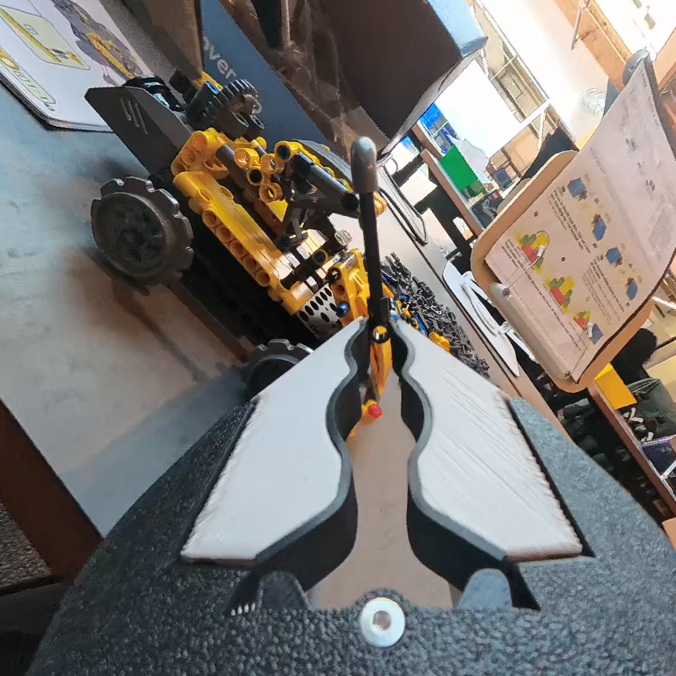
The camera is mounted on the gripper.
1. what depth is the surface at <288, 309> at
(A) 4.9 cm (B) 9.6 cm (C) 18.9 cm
(C)
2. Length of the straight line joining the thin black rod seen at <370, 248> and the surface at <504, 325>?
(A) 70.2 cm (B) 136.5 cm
(A)
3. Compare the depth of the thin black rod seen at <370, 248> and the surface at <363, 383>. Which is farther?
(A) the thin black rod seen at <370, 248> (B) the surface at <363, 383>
(B)
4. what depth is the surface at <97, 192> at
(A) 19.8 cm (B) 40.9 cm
(A)
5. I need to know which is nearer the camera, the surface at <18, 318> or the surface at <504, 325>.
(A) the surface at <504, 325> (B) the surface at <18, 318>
(B)
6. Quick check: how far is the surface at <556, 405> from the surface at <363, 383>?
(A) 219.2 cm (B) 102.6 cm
(A)
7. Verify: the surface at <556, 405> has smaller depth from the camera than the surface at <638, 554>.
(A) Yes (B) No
(B)
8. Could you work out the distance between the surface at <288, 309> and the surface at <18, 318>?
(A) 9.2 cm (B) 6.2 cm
(A)
